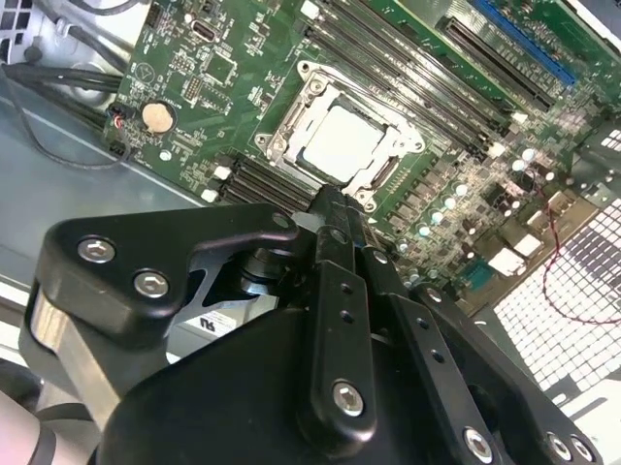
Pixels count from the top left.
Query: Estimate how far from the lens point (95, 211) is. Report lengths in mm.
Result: ~219 millimeters.
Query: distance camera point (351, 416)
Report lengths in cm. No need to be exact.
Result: ~6 centimeters.
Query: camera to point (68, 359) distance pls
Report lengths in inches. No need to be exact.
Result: ~3 inches.
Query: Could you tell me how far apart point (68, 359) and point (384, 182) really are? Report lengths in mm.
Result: ~241 millimeters.
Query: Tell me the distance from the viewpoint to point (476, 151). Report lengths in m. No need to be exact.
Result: ~0.26 meters.
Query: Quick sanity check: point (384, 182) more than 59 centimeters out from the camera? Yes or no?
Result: No.
